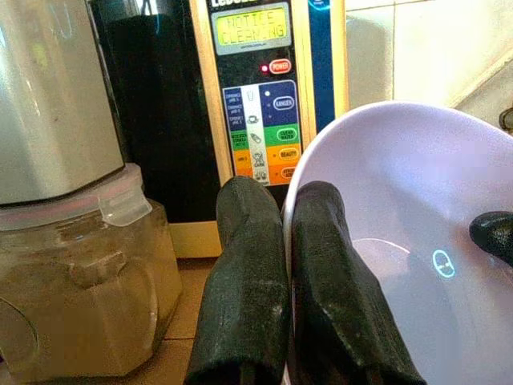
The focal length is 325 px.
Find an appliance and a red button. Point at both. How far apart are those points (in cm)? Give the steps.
Appliance: pixel (273, 105), depth ≈ 30.5 cm
Red button: pixel (279, 65), depth ≈ 29.4 cm
Difference in the image plane ≈ 3.3 cm
Depth difference = 30.5 - 29.4 = 1.1 cm
Total distance = sqrt(difference in the image plane^2 + depth difference^2) = sqrt(3.3^2 + 1.1^2) = 3.5 cm
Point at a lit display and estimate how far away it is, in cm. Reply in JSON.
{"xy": [250, 27], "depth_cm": 28.3}
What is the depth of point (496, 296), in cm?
15.0
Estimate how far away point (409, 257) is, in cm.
16.1
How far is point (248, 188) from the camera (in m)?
0.098
